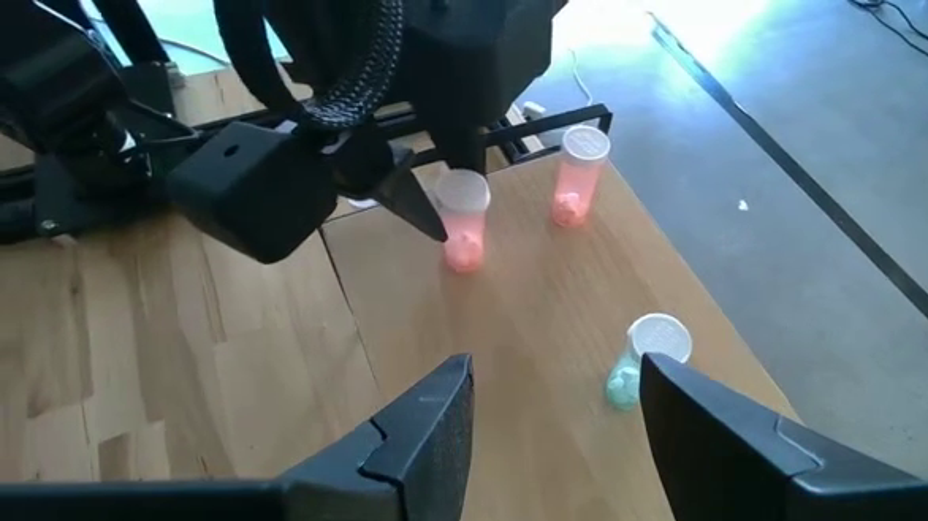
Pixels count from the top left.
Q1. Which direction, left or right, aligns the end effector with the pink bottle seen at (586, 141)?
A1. The answer is right.

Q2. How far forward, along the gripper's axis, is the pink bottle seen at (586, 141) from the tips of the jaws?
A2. About 20.0 centimeters, forward only.

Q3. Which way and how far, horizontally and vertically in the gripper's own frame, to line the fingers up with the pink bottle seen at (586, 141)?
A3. You'd move 2.8 centimeters to the right and 3.0 centimeters up.

